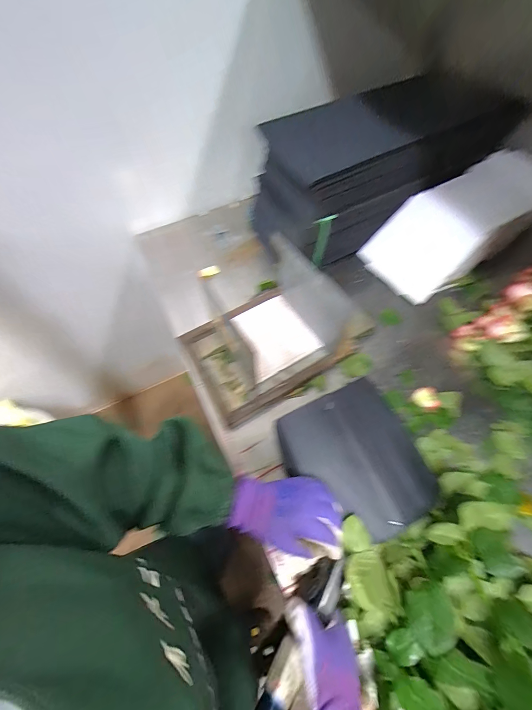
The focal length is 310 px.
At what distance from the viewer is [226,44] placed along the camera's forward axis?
58.6cm

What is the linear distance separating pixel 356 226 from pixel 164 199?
674 millimetres

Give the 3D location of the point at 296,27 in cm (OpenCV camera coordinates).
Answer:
(7.0, -76.7, 72.1)

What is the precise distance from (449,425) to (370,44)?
1068mm

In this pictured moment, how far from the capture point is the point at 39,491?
234 millimetres

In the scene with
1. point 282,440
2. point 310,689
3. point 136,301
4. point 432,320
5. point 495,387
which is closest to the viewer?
point 310,689

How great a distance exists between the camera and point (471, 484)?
43.6cm

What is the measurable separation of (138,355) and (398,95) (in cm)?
104.3

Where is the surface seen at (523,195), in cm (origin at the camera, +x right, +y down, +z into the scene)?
(57.2, -35.4, 68.4)

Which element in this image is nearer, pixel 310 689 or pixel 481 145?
pixel 310 689

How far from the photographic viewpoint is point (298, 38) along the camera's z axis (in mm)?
747

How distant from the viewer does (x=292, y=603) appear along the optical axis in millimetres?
355

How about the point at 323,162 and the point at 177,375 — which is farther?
the point at 177,375

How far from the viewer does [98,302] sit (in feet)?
3.03

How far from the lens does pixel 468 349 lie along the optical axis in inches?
23.15

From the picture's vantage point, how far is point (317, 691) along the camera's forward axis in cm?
28.4

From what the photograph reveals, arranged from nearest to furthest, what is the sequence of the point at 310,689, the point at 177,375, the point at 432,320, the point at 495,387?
the point at 310,689
the point at 495,387
the point at 432,320
the point at 177,375

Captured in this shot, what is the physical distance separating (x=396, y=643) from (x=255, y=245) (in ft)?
2.48

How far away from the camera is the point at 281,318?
63.4 centimetres

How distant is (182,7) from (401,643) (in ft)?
2.61

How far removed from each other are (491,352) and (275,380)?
40.3 centimetres

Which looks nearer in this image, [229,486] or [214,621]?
[229,486]

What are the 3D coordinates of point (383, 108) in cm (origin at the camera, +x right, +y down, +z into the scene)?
(26.9, -56.3, 70.3)
